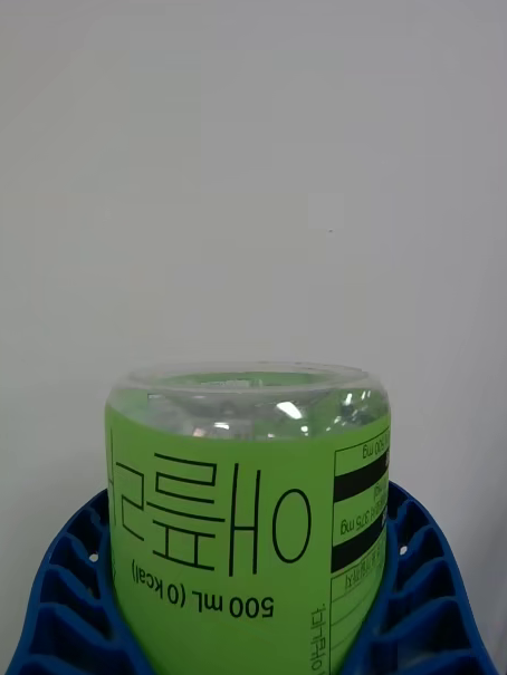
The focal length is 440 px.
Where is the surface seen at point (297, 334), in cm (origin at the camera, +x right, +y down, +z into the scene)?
(2.7, -0.2, 27.0)

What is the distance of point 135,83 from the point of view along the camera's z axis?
0.202m

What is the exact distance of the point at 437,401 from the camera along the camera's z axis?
15.25 inches

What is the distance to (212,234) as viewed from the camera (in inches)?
9.12

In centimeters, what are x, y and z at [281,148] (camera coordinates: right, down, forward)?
(1.6, -10.8, 25.0)

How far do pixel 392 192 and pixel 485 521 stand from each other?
41.2 centimetres

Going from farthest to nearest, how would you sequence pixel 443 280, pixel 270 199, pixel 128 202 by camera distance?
1. pixel 443 280
2. pixel 270 199
3. pixel 128 202

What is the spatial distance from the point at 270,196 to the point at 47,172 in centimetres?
11.7

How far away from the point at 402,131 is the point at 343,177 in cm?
6.7

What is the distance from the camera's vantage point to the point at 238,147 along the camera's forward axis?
0.236 metres

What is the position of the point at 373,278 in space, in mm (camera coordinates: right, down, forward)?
(83, -41, 304)

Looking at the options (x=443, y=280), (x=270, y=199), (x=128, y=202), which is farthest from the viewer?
(x=443, y=280)

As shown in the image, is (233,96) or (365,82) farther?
(365,82)

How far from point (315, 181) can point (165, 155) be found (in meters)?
0.095

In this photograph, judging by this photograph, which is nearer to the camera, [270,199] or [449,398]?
[270,199]

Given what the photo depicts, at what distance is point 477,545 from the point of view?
511 mm

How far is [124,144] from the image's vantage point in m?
0.201

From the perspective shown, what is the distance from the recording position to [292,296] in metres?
0.264

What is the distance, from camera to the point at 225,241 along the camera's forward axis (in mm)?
236

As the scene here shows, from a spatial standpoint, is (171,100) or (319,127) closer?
(171,100)

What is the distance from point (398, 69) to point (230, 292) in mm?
197

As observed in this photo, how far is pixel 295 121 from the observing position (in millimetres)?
254

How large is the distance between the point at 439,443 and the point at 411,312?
0.499ft
